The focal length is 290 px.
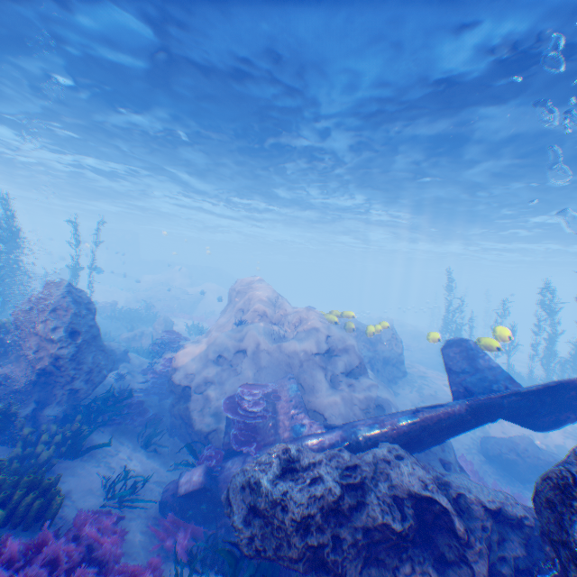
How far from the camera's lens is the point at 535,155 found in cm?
1341

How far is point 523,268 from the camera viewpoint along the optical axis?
2023 inches

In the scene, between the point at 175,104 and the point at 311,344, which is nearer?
the point at 311,344

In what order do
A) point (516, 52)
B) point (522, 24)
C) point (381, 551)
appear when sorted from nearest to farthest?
point (381, 551)
point (522, 24)
point (516, 52)

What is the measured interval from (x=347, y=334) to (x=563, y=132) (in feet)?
38.6

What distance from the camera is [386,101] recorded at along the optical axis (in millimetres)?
10836

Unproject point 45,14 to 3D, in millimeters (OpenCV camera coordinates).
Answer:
(-7336, -8262, 8711)

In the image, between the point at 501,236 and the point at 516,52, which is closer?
the point at 516,52

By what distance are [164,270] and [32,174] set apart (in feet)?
74.9

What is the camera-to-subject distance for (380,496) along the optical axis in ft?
15.4

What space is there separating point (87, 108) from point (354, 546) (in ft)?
62.7

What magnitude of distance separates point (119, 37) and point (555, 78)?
1374cm

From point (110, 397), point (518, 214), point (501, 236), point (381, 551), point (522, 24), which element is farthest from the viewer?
point (501, 236)

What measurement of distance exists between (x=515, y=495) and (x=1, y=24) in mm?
23731

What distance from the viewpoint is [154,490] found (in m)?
8.08

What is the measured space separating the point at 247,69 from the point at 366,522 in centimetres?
1283

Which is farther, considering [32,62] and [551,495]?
[32,62]

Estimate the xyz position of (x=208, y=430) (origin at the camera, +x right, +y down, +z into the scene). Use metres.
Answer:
(-2.52, 4.49, 9.12)

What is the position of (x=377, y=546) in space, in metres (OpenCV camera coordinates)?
(1.40, 4.06, 4.54)

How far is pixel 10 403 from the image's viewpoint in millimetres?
7477

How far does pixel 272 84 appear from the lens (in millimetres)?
10625

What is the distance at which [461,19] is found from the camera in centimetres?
735

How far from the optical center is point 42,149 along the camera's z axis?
20.1 m
